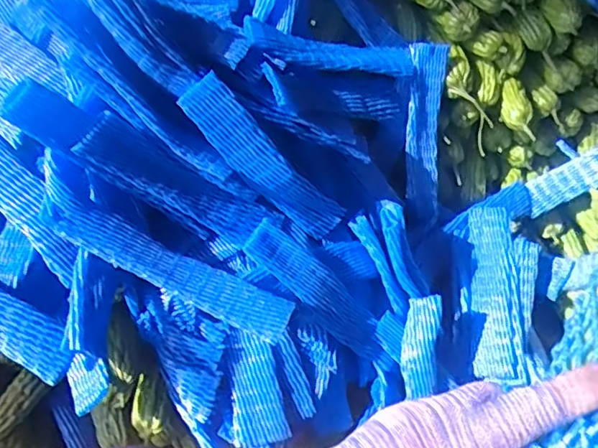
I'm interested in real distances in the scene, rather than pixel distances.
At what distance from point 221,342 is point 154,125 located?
246 millimetres

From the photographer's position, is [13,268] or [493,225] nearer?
[13,268]

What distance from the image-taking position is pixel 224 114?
58.6cm

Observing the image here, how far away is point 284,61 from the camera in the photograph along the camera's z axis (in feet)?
2.318

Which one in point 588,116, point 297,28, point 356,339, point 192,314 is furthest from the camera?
point 588,116

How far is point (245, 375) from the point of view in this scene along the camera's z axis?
0.627 m

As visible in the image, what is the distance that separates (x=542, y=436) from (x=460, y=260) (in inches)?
21.76

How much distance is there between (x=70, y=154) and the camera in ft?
1.789

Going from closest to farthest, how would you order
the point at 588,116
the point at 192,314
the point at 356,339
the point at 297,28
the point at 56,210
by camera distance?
the point at 56,210
the point at 192,314
the point at 356,339
the point at 297,28
the point at 588,116

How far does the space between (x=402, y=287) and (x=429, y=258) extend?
0.359 ft

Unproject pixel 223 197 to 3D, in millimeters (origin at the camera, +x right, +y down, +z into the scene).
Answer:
(-85, -30, 630)

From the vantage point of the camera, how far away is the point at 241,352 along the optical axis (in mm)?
627

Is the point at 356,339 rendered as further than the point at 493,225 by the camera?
No

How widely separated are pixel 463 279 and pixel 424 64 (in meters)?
0.306

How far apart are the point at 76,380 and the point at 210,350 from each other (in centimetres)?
14.5

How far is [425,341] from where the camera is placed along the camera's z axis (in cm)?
66.8

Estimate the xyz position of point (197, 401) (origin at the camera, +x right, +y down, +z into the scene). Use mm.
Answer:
(-109, 190, 596)

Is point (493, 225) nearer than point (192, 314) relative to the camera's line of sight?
No

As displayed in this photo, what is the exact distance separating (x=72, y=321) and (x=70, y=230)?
0.290 ft

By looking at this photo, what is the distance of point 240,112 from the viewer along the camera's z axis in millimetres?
590

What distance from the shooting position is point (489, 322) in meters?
0.741

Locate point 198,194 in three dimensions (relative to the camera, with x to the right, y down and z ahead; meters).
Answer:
(-0.110, -0.033, 0.616)

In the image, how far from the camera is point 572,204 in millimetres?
884
